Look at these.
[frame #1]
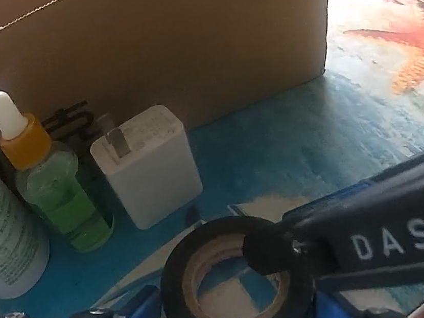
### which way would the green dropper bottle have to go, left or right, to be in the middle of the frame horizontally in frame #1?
right

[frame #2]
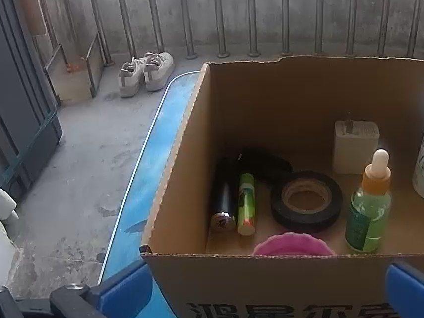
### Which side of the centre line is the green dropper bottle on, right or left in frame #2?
right

